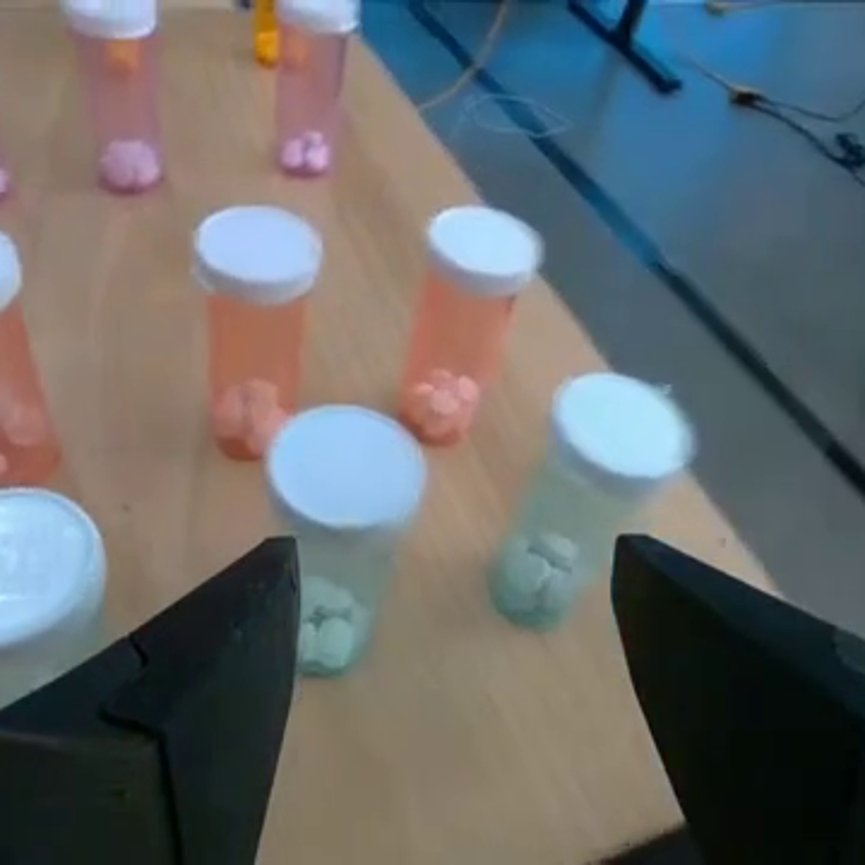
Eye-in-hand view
need width of the cap at (484,243)
Measure in centimeters. Tell me briefly. Around 2.6 cm, I'd say.
What depth would a depth sensor at the camera report for the cap at (484,243), in centimeters? Tell me briefly. 18.2 cm.
